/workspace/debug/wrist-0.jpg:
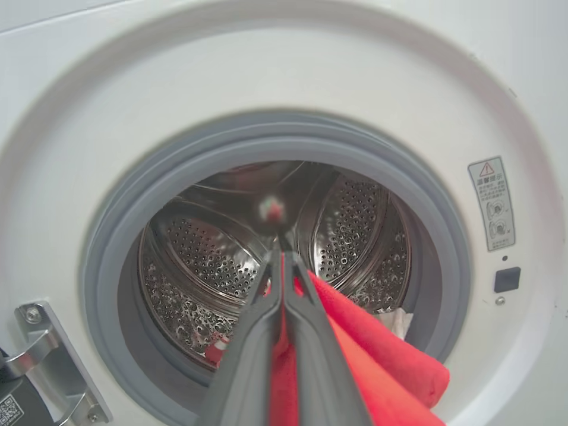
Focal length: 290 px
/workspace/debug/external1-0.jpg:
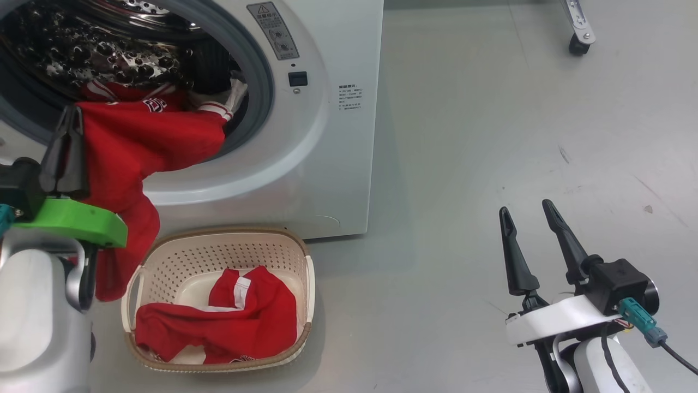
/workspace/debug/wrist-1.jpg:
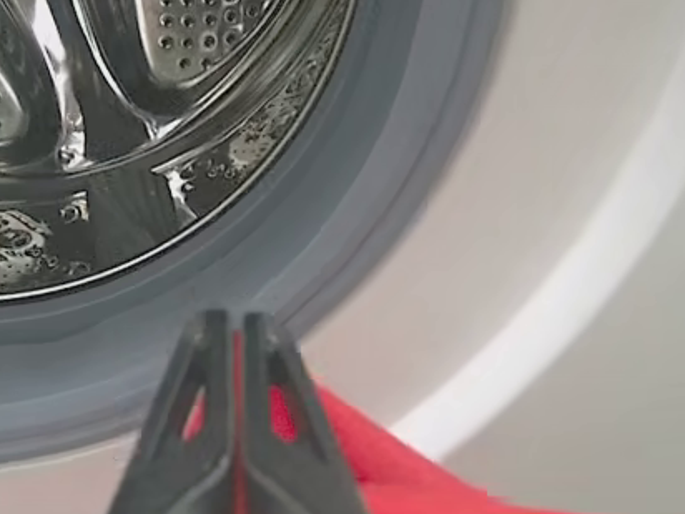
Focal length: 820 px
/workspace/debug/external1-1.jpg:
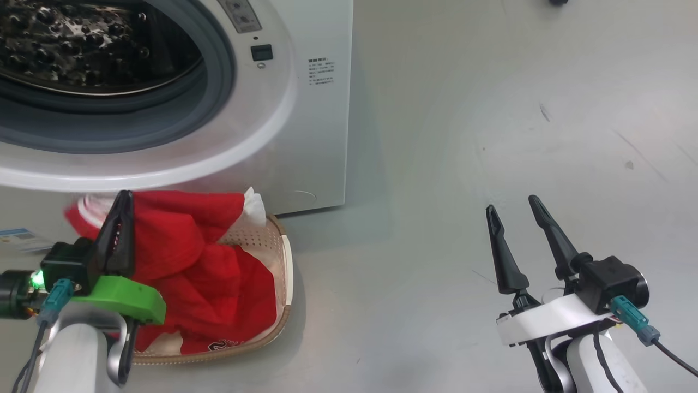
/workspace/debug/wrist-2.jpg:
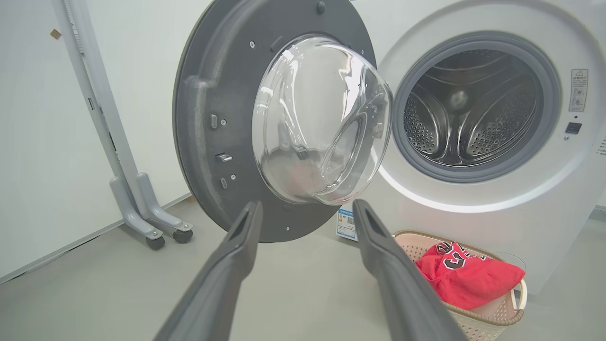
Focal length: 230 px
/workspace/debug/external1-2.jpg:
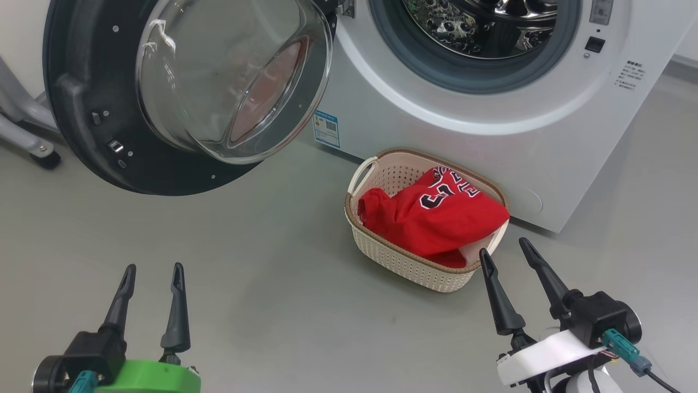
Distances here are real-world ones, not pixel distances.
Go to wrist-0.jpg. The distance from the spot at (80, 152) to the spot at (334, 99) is 0.170 meters.
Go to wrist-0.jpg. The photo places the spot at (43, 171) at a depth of 0.186 meters.
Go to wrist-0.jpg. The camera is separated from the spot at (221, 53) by 0.178 meters.
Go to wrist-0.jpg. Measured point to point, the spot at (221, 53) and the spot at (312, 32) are 0.056 meters apart.
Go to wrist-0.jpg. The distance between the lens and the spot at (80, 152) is 0.185 meters.
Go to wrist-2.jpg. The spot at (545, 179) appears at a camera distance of 0.482 meters.
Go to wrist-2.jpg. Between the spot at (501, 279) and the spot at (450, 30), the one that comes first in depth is the spot at (501, 279).
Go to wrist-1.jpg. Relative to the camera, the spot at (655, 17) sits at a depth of 0.248 meters.
